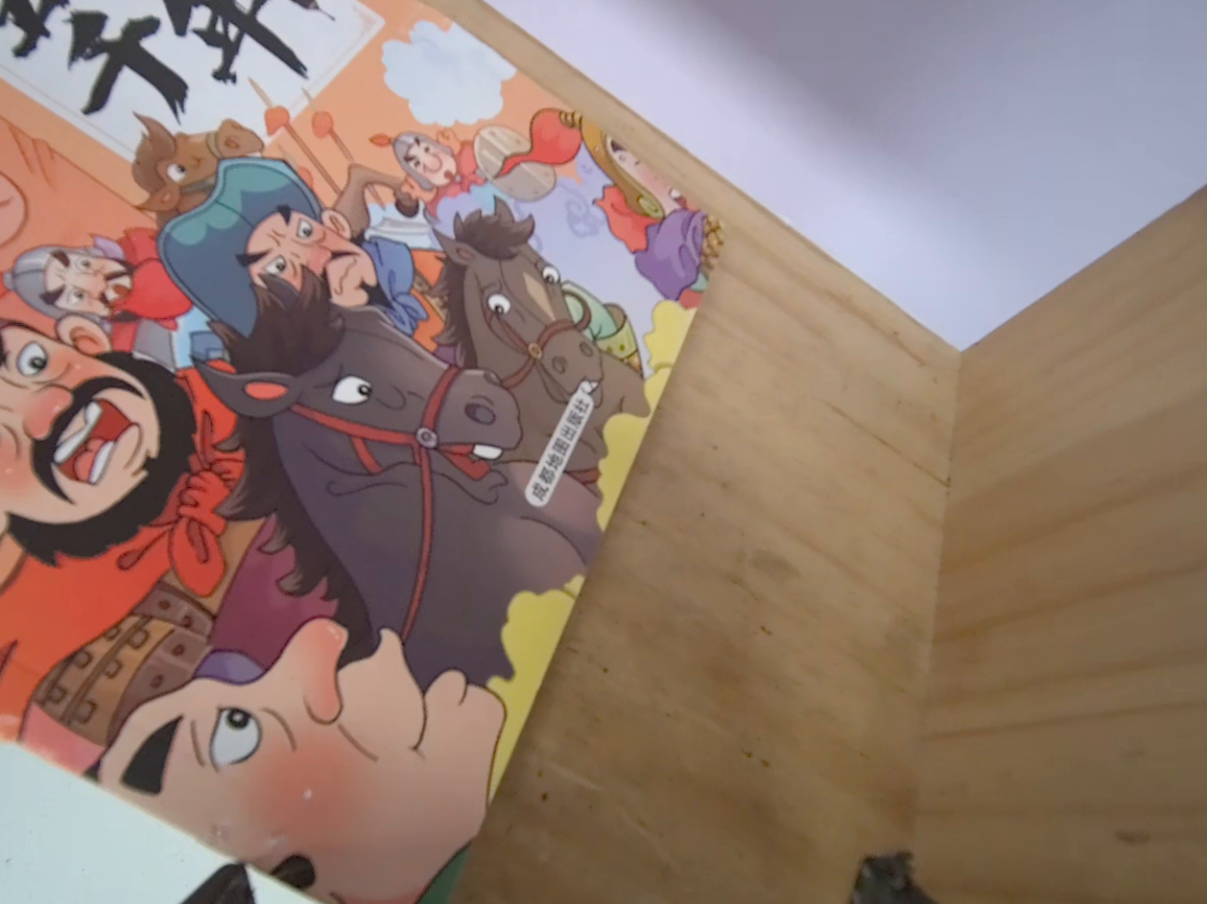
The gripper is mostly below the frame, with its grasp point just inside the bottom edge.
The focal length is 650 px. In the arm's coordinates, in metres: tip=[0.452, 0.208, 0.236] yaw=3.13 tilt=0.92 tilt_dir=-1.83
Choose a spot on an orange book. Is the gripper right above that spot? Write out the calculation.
Orange book: at (143, 370)
Where the gripper would land: (521, 892)
Gap right in the image ≈ -0.073 m
Gap up in the image ≈ 0.078 m
Image right, in the arm's axes = (cos(yaw), sin(yaw)) = (cos(3.13), sin(3.13)) = (-1.000, 0.012)
Image up, in the arm's axes = (-sin(yaw), cos(yaw)) = (-0.012, -1.000)
Move = gap right × image right + gap up × image up = -0.073 × (-1.000, 0.012) + 0.078 × (-0.012, -1.000) = (0.072, -0.079) m
Goal = tip + move = (0.452, 0.208) + (0.072, -0.079) = (0.524, 0.129) m
Length of the move = √(0.072² + (-0.079)²) = 0.107 m
Lined up (within 0.02 m)? 0.107 ≥ 0.02, so no
